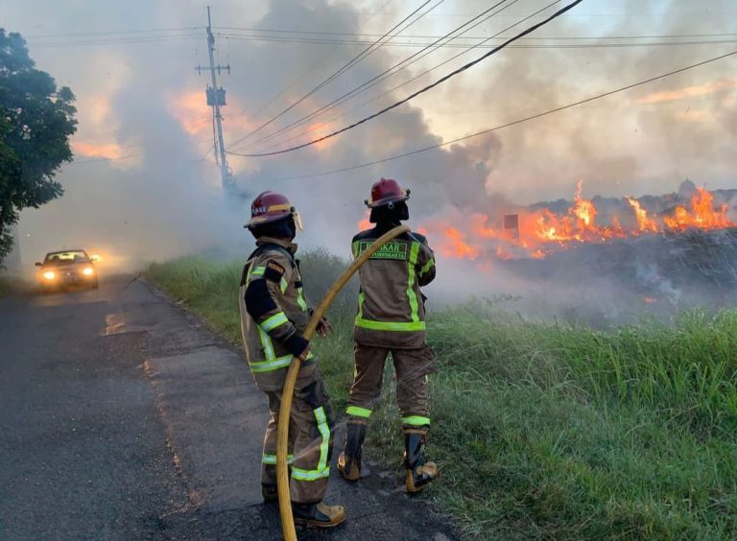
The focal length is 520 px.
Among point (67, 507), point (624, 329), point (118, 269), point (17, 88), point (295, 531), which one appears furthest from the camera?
point (118, 269)

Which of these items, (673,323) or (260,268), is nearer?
(260,268)

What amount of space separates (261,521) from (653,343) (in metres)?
3.64

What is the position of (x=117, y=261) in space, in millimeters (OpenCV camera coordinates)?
(-19430, -706, 40031)

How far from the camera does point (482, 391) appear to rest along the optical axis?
4254mm

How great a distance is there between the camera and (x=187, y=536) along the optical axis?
2783 mm

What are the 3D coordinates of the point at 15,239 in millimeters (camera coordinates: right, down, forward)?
(-25067, -2217, 36750)

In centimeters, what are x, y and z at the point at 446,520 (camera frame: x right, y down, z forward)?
(42, 136, 280)

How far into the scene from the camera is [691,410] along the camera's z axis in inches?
149

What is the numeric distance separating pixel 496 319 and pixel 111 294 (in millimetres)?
13507

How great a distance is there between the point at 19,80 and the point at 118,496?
1764 centimetres

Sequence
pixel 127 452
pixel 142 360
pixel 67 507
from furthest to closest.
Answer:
pixel 142 360
pixel 127 452
pixel 67 507

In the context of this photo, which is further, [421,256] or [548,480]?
[421,256]

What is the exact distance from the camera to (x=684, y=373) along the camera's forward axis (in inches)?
161

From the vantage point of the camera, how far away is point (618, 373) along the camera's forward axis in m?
4.26

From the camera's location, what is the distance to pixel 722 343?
4.27 meters

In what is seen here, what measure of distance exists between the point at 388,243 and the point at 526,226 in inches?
1079

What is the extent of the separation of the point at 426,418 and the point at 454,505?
55cm

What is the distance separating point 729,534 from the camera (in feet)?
7.99

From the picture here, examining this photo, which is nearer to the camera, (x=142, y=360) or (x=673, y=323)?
(x=673, y=323)

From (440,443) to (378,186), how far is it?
1810 mm

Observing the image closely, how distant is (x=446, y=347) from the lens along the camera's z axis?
5.42 m

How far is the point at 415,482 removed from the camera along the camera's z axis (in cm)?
309
